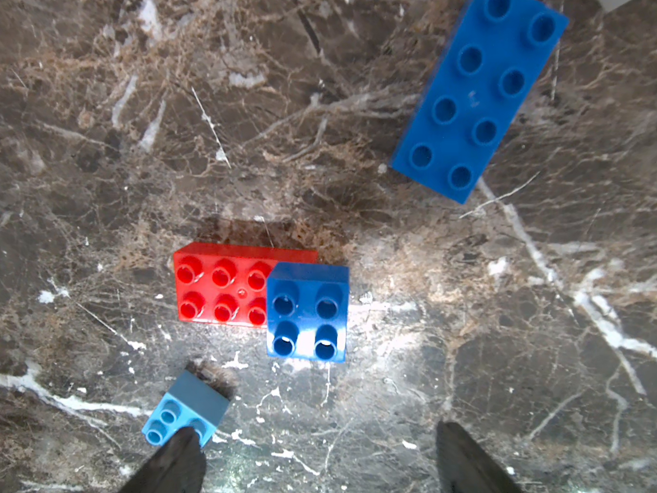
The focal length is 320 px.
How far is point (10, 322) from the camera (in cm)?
18.9
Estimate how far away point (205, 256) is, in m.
0.14
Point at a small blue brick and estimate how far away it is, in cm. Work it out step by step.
Pixel: (510, 30)
Opposite edges: (437, 69), (516, 112)
Size in pixels = sqrt((516 - 437)^2 + (112 - 69)^2) = 90 px
Real size: about 3.2 cm
Distance from the camera = focal length * real size / size in pixels = 320 * 3.2 / 90 = 11.4 cm
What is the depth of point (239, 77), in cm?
14.0
